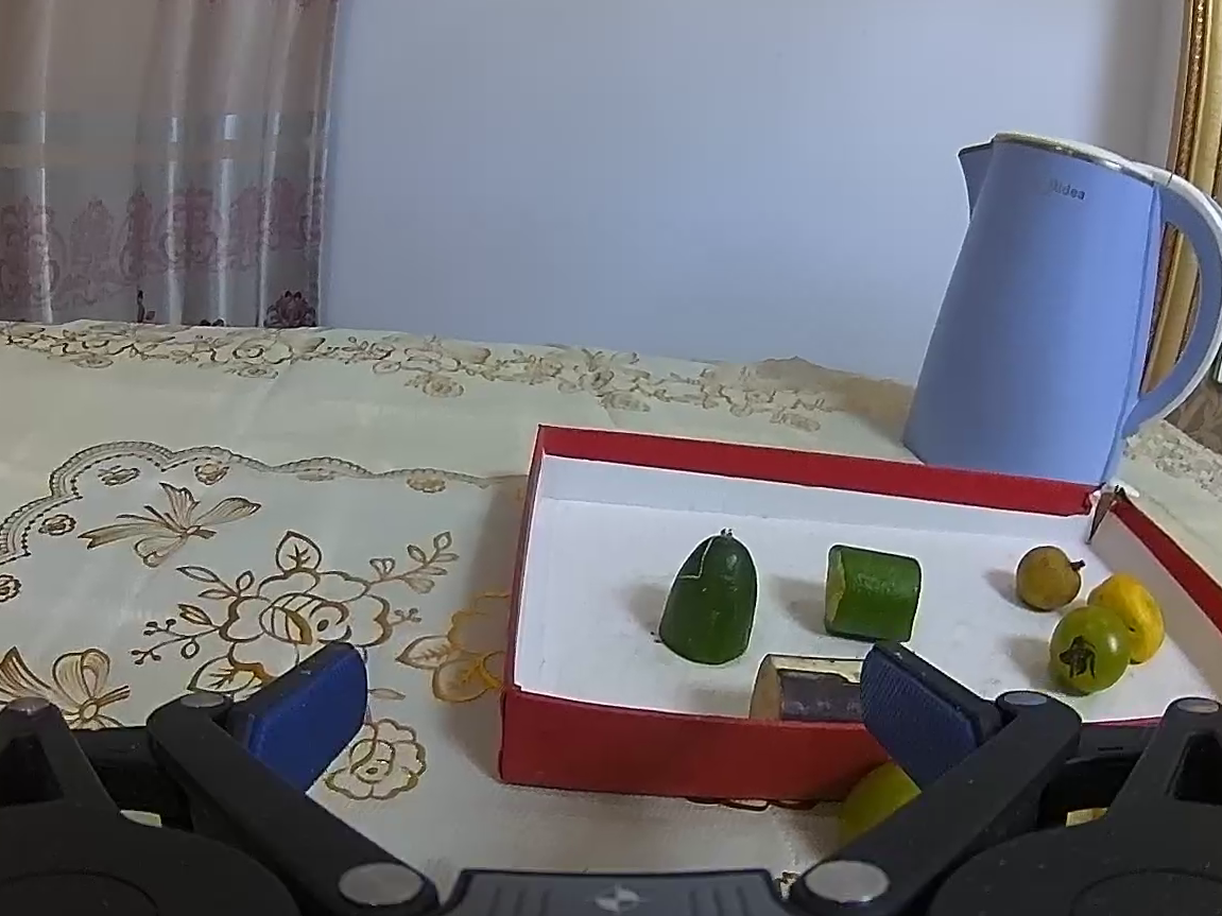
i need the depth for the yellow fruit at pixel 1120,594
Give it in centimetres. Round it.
I'd estimate 29 centimetres.

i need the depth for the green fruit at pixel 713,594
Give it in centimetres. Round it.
I'd estimate 26 centimetres.

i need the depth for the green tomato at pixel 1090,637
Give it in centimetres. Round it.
I'd estimate 26 centimetres.

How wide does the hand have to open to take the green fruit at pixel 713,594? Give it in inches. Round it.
Best guess: 1 inch.

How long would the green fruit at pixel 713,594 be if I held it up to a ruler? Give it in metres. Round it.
0.04 metres or so.

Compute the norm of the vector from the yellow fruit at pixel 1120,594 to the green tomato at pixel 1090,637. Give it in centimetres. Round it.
approx 5 centimetres

